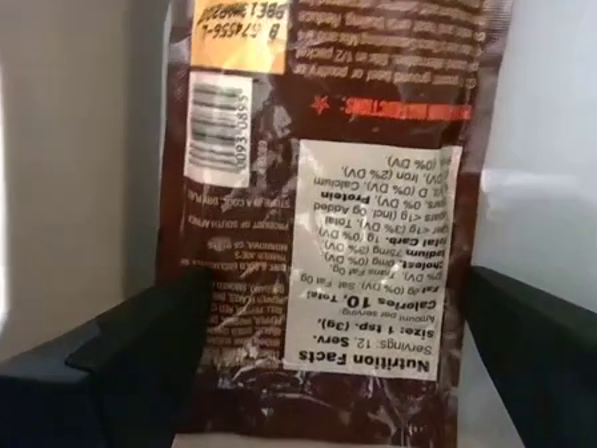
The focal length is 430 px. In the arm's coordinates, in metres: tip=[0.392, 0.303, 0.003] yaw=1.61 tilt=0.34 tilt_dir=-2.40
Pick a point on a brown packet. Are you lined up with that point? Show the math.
Brown packet: at (332, 72)
Going straight down, the gripper lands at: (342, 287)
Gap right in the image ≈ 0.000 m
Gap up in the image ≈ 0.049 m
Image right, in the arm's axes = (cos(yaw), sin(yaw)) = (cos(1.61), sin(1.61)) = (-0.039, 0.999)
Image up, in the arm's axes = (-sin(yaw), cos(yaw)) = (-0.999, -0.039)
Move = gap right * image right + gap up * image up = 0.000 * (-0.039, 0.999) + 0.049 * (-0.999, -0.039) = (-0.049, -0.002) m
Goal = tip + move = (0.392, 0.303) + (-0.049, -0.002) = (0.343, 0.301) m
Distance to move = sqrt((-0.049)^2 + (-0.002)^2) = 0.049 m
Lined up (within 0.02 m)? 0.049 >= 0.02, so no
